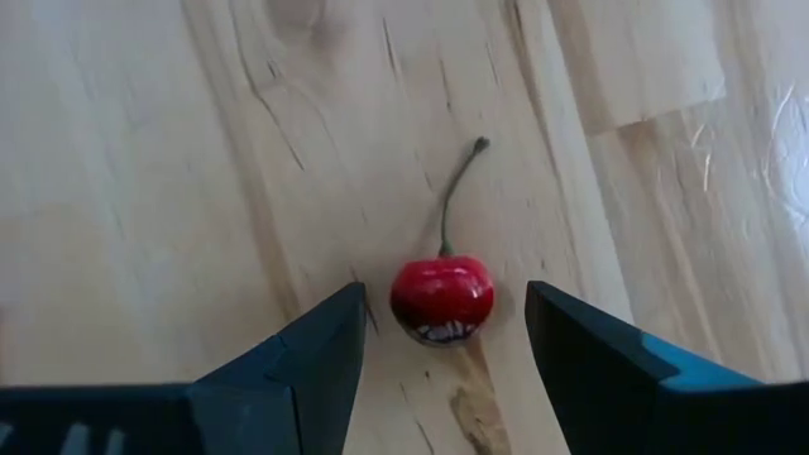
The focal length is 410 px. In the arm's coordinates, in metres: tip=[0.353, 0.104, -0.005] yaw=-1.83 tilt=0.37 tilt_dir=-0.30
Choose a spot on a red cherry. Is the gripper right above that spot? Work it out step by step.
Red cherry: at (443, 292)
Spot straight below the gripper: (446, 299)
Error right in the picture ≈ -0.003 m
Error up in the picture ≈ 0.004 m
Picture right, in the arm's axes = (cos(yaw), sin(yaw)) = (cos(-1.83), sin(-1.83)) = (-0.256, -0.967)
Picture up, in the arm's axes = (-sin(yaw), cos(yaw)) = (0.967, -0.256)
Move = error right × picture right + error up × picture up = -0.003 × (-0.256, -0.967) + 0.004 × (0.967, -0.256) = (0.005, 0.002) m
Target = tip + move = (0.353, 0.104) + (0.005, 0.002) = (0.358, 0.106) m
Length of the move = √(0.005² + 0.002²) = 0.005 m
Lined up (within 0.02 m)? 0.005 < 0.02, so yes
